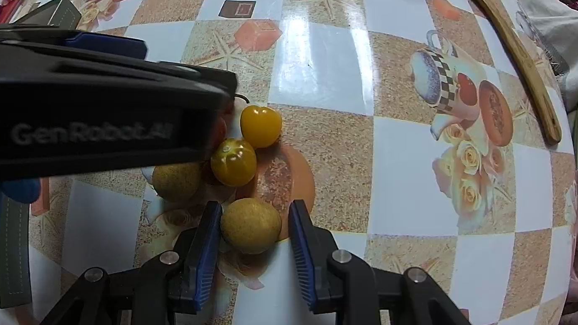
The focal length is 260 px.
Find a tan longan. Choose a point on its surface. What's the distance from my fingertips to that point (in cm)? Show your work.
Where the fingertips would meet: at (257, 215), depth ≈ 12.9 cm
Tan longan: at (250, 226), depth ≈ 10.7 cm
Ahead = object depth − fingertip depth = 10.7 − 12.9 = -2.2 cm
Right of the fingertips ≈ -0.3 cm
Down from the fingertips ≈ -0.1 cm
Distance = √(ahead² + right² + down²) = √((-2.2)² + (-0.3)² + (-0.1)²) = 2.2 cm
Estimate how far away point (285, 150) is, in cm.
13.8
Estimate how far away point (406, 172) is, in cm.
12.6
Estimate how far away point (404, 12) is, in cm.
16.0
